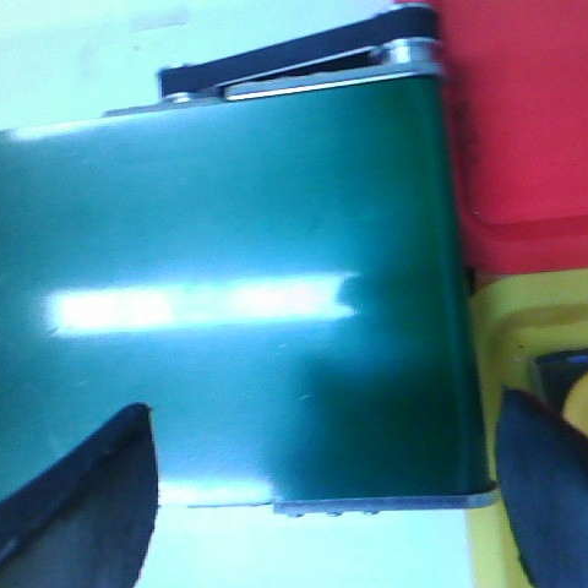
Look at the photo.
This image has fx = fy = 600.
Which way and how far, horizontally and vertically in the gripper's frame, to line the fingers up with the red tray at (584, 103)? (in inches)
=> Shift 4.6 in right and 2.0 in up.
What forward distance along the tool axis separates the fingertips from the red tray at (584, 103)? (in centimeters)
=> 17.9 cm along the approach axis.
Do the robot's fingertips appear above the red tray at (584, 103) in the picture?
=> No.
